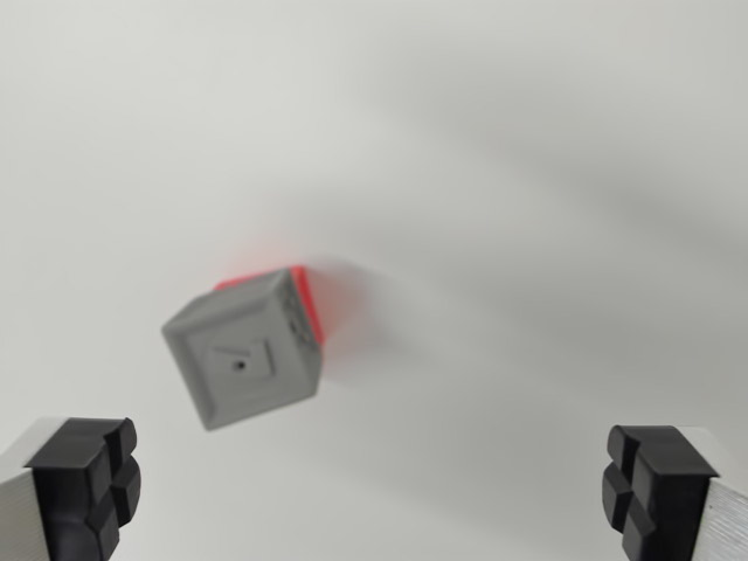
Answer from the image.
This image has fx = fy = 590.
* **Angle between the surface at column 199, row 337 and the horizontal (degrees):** 4
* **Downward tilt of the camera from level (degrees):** 75
